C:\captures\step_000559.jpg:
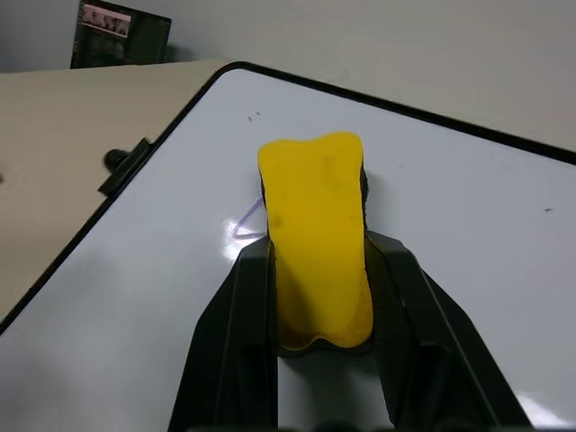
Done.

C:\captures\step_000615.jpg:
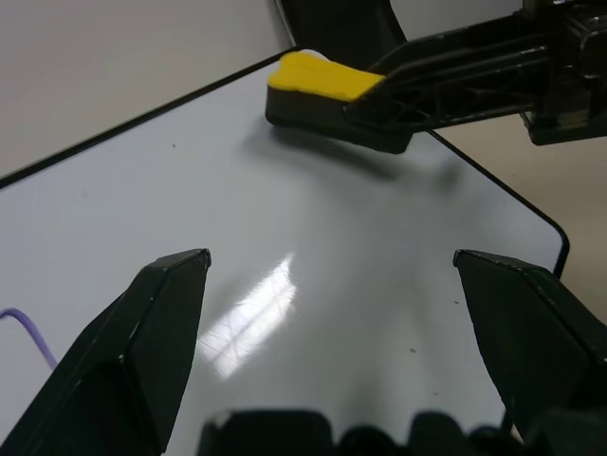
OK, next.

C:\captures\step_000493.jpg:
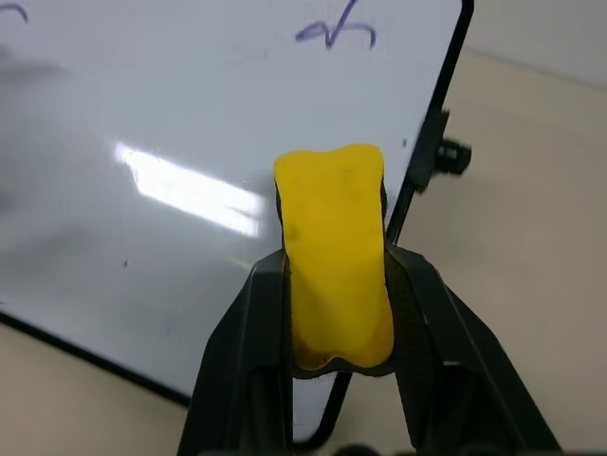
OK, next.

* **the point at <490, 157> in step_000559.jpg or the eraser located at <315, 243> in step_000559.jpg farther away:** The point at <490, 157> in step_000559.jpg.
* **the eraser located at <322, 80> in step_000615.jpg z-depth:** 16.1 centimetres.
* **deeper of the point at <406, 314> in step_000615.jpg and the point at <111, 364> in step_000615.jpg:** The point at <406, 314> in step_000615.jpg.
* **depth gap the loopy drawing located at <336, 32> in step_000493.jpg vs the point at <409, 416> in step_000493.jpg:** 9.0 centimetres.
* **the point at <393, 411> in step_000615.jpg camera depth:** 12.9 centimetres.
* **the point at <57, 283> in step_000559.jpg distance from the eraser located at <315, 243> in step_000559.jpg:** 10.0 centimetres.
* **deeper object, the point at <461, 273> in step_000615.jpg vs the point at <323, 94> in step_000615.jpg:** The point at <323, 94> in step_000615.jpg.
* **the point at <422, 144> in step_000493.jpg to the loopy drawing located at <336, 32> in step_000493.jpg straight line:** 6.5 centimetres.
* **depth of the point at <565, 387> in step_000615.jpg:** 6.4 centimetres.
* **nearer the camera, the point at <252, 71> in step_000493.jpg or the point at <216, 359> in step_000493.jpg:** The point at <216, 359> in step_000493.jpg.
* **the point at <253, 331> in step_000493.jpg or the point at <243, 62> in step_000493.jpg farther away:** The point at <243, 62> in step_000493.jpg.
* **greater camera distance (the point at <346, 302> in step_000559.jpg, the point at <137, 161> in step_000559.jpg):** The point at <137, 161> in step_000559.jpg.
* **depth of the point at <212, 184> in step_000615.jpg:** 16.4 centimetres.
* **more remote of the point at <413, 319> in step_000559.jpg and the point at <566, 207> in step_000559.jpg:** The point at <566, 207> in step_000559.jpg.
